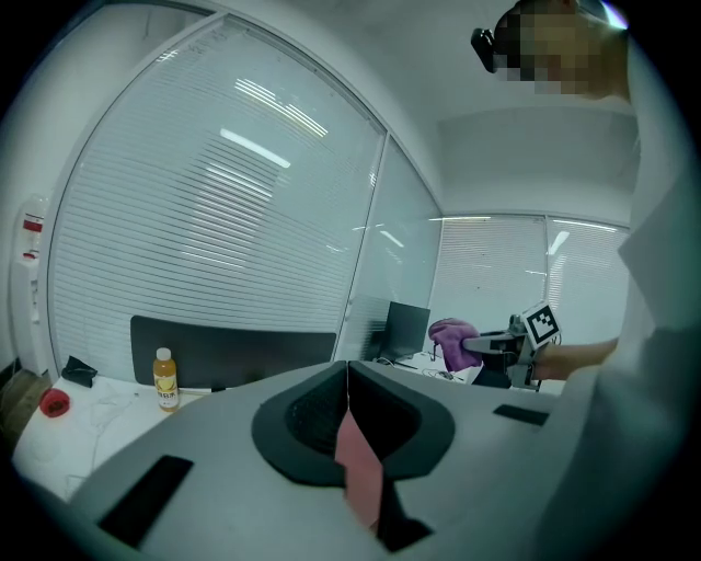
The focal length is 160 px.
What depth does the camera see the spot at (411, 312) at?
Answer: about 1060 mm
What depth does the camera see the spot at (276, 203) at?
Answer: about 564 mm
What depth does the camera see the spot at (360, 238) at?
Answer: about 885 mm
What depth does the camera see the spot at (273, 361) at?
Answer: about 575 mm
